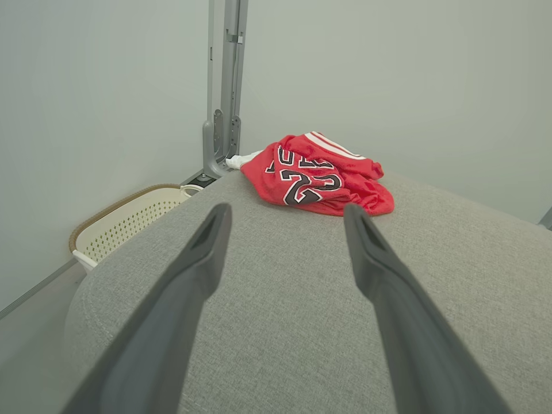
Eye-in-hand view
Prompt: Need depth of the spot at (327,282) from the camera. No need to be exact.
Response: 28 cm.

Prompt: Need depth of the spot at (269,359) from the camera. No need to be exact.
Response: 23 cm.

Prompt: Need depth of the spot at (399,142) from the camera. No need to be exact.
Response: 75 cm.

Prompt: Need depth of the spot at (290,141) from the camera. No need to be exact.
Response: 44 cm.

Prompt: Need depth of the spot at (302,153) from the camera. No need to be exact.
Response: 42 cm.

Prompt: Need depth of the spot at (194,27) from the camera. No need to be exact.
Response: 66 cm.

